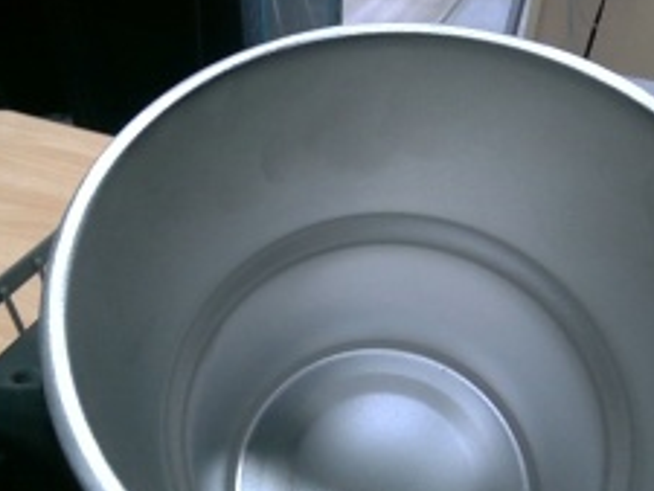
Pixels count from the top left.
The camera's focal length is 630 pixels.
Along the camera's viewing axis, the surface at (364, 155) is 0.084 m out.
The image puts the surface at (36, 100) at a depth of 1.414 m.
Of the surface at (376, 7) and the surface at (74, 155), the one sitting further away is the surface at (376, 7).
